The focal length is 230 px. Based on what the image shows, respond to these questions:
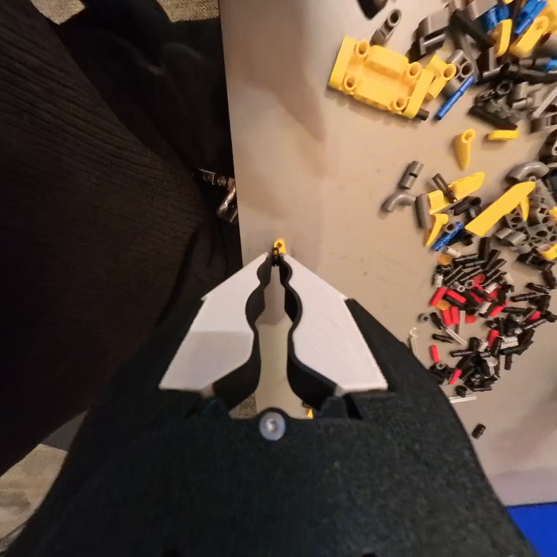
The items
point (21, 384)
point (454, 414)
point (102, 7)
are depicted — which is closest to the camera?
point (454, 414)

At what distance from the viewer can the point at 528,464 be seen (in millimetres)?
251

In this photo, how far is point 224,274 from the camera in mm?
249

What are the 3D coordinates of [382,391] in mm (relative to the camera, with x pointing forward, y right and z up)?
(64, 28, -31)

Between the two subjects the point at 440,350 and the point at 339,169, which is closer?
the point at 339,169

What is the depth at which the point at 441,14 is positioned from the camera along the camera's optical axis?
0.414 feet

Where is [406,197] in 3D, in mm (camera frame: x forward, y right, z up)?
(158, 87, 55)

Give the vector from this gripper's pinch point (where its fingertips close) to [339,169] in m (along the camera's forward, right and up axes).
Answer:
(0.008, 0.042, 0.061)

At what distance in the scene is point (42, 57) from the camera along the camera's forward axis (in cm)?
12.1

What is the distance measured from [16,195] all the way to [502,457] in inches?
17.91

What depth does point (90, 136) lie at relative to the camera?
0.143 metres

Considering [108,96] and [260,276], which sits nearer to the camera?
[260,276]

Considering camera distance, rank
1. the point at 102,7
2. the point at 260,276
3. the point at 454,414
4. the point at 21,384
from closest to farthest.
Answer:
the point at 454,414
the point at 260,276
the point at 21,384
the point at 102,7

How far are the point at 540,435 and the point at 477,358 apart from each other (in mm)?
132

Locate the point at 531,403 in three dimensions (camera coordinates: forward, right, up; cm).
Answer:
(22.3, 24.1, -11.9)

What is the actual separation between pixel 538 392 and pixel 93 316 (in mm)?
388

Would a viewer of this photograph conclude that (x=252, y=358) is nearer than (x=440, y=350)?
Yes

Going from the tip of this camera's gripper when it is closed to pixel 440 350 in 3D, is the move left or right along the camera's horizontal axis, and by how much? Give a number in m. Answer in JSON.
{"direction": "right", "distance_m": 0.144}

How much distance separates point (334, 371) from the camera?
68 mm

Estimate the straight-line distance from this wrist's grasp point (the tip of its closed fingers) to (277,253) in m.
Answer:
0.016

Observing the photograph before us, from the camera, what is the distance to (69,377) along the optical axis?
176 mm

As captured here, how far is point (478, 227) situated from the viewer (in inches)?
6.43

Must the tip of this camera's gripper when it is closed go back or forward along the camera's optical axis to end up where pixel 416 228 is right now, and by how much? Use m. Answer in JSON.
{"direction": "forward", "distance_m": 0.020}

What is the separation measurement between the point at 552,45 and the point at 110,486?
0.263 m

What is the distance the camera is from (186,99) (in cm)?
21.9

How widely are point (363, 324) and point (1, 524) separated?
10.187 ft

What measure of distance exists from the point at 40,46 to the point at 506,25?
0.807ft
